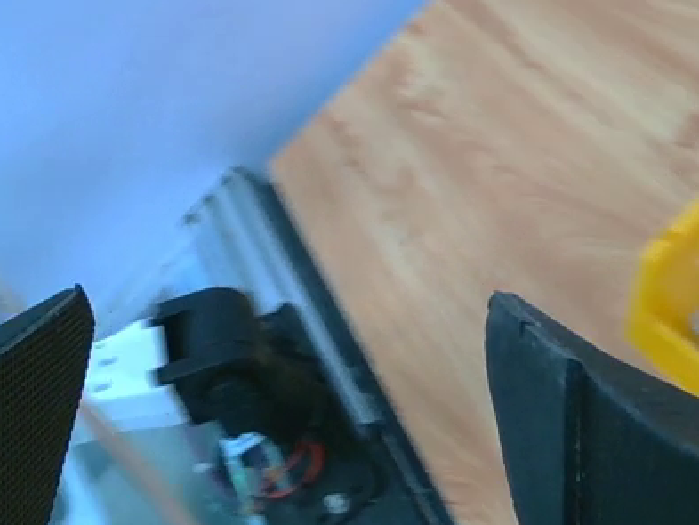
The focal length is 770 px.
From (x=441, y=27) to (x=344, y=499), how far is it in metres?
0.427

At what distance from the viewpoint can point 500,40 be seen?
2.148 ft

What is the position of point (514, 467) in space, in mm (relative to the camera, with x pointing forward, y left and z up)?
(135, -28, -35)

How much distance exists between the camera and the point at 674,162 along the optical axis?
1.668 feet

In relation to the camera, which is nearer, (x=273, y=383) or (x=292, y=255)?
(x=273, y=383)

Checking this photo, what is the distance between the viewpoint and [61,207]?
771 millimetres

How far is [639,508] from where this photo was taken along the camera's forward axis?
8.4cm

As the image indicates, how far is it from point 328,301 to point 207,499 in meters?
0.191

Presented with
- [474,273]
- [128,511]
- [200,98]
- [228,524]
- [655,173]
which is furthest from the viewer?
[200,98]

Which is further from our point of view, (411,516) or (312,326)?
(312,326)

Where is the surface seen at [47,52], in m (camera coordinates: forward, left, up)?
(0.664, 0.272, 0.189)

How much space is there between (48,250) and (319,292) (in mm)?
322

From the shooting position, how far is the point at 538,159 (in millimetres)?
579

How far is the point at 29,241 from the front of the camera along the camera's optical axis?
0.780 metres

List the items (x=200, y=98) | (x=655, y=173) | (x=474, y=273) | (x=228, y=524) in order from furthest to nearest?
(x=200, y=98) → (x=228, y=524) → (x=474, y=273) → (x=655, y=173)

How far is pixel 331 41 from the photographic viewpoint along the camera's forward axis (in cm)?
76.8

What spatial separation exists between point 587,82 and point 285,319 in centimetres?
31.5

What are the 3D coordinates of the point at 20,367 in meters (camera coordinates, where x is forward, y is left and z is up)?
(0.114, 0.050, -0.016)

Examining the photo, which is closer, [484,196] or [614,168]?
[614,168]

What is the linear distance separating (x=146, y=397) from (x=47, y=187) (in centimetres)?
34.5

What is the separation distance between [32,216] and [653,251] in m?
0.600

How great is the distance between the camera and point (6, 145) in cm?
70.4

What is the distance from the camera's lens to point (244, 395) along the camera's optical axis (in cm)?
51.0
